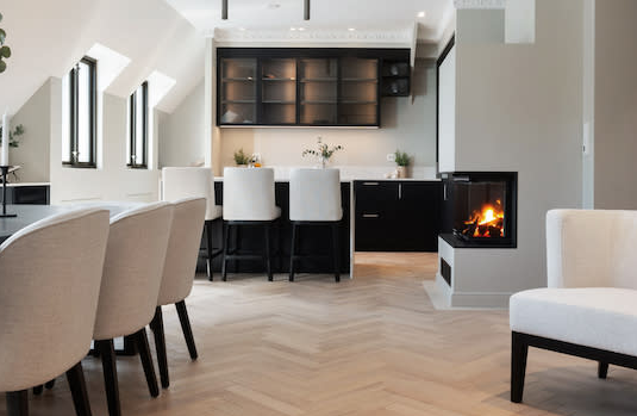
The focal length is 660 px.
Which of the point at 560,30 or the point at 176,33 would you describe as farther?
the point at 176,33

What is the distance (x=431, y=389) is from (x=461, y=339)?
0.94 metres

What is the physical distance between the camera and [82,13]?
5.78 meters

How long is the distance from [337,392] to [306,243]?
3.36 meters

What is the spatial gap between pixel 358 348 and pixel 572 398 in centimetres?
113

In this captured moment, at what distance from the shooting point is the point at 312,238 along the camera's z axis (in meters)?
6.01

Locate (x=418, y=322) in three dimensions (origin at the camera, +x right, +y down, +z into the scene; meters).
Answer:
(0.62, 0.71, 4.05)

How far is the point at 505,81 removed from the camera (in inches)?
182

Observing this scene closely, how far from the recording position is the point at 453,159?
477cm

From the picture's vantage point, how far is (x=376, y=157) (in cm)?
873

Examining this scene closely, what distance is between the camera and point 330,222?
5.80m

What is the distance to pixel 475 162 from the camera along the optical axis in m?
4.63

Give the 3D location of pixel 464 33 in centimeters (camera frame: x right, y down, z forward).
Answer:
(145, -172, 639)

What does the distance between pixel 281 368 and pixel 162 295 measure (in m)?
0.66

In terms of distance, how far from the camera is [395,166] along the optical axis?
8.68m

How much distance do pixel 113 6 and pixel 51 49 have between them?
2.36 feet

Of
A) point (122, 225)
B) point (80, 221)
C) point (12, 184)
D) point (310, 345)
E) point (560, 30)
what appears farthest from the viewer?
point (12, 184)

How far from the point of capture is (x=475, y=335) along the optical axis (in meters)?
3.69

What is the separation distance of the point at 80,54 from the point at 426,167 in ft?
14.6

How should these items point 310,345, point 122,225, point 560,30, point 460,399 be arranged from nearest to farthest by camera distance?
point 122,225 → point 460,399 → point 310,345 → point 560,30

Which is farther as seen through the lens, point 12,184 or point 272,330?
point 12,184

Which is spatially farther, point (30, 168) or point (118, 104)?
point (118, 104)

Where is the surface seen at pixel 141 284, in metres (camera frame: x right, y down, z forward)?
(-0.61, 0.26, 2.30)
